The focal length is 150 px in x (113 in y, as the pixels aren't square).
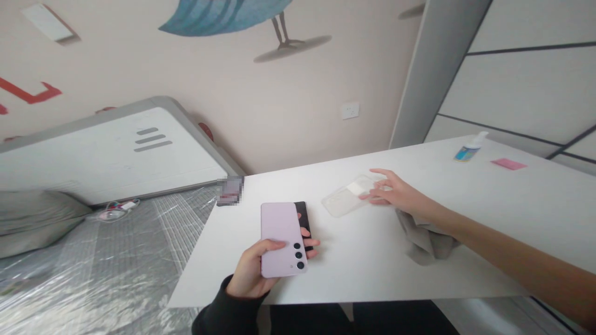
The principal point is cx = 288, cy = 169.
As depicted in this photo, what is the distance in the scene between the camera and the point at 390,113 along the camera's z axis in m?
0.795

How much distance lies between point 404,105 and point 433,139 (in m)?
0.263

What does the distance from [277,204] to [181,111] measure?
2.167 ft

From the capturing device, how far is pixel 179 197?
0.894 meters

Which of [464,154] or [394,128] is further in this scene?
[394,128]

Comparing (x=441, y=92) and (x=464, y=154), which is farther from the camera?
(x=441, y=92)

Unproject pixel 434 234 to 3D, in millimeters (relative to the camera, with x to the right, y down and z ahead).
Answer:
(269, 159, 272)

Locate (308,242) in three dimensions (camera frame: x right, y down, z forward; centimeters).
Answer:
(3.4, 16.3, 25.0)

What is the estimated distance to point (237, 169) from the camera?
903 mm

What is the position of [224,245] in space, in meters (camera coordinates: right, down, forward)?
(-0.161, 0.251, 0.369)

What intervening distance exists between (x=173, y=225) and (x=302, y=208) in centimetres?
70.2

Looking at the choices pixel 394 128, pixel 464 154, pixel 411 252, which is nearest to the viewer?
pixel 411 252

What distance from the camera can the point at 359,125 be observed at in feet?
2.833

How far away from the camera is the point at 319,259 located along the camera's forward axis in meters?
0.291

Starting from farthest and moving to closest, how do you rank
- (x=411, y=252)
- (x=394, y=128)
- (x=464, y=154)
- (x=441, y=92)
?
(x=394, y=128) → (x=441, y=92) → (x=464, y=154) → (x=411, y=252)

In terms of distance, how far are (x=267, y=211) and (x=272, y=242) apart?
69 millimetres

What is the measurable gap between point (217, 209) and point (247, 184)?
14.2 cm

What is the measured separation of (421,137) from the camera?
0.748 meters

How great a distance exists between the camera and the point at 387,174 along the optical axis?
1.047ft

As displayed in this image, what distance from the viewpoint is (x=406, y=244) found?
0.903 ft

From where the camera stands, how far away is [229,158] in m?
0.857

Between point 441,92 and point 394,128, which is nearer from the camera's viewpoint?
point 441,92

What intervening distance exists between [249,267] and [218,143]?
2.673ft
